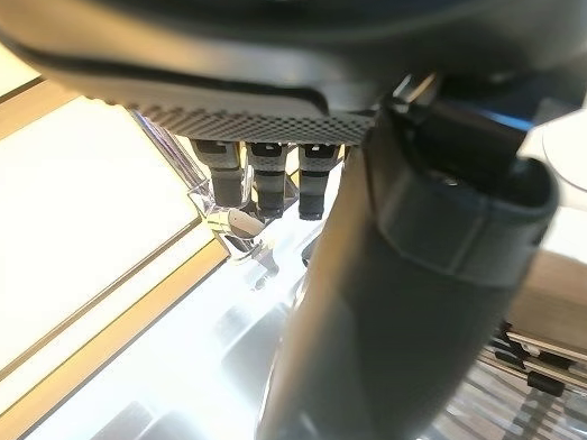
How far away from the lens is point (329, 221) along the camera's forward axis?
6.8cm

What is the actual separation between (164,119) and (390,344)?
0.062 meters

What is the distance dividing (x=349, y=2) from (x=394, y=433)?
0.081 meters

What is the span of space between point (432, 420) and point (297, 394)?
31 mm

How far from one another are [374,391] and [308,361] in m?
0.015

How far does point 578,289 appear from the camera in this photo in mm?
162

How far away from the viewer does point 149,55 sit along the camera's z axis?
0.164ft

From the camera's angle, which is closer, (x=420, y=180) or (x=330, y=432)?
(x=420, y=180)

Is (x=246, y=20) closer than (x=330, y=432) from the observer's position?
Yes

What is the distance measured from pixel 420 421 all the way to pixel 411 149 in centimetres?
5.8

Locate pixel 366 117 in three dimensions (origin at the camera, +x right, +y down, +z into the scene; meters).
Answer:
(0.013, -0.019, 0.063)

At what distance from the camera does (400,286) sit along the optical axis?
5.9 centimetres

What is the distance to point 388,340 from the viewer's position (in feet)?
0.206

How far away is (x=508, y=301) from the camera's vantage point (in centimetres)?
6.3

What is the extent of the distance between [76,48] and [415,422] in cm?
9.0

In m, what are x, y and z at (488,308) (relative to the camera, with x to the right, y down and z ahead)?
(0.036, 0.016, 0.060)

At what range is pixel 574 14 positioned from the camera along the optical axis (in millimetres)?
43

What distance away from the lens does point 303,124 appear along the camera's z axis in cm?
7.0

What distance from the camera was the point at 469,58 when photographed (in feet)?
0.159

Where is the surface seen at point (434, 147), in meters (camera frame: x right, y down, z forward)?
(0.023, -0.011, 0.054)
